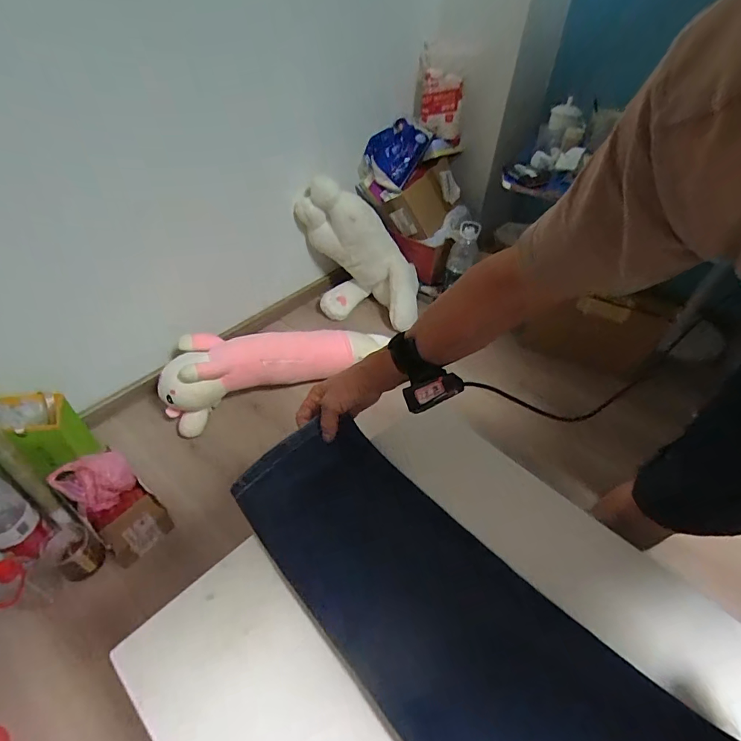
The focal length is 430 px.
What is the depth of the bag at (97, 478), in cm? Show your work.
Endpoints: (64, 496), (126, 460)
True size ≈ 15.3 cm
Size in pixels = √((126 − 64)² + (496 − 460)²) = 72 px
Depth = focal length × true size ÷ size in pixels = 430 × 15.3 ÷ 72 = 91.4 cm
